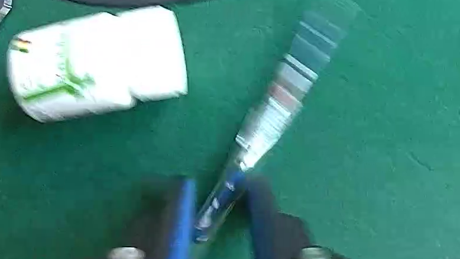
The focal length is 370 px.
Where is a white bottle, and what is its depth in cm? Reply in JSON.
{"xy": [100, 63], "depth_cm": 11.2}
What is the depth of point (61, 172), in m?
0.136
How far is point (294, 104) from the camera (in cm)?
13.5
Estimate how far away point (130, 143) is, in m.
0.136
